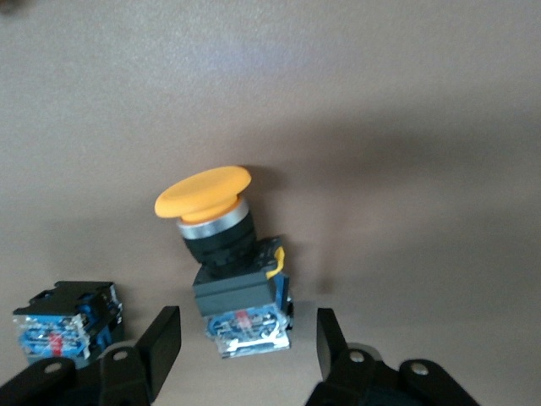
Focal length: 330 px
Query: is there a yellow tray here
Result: no
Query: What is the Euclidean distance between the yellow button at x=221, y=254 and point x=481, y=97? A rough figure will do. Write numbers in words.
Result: twelve centimetres
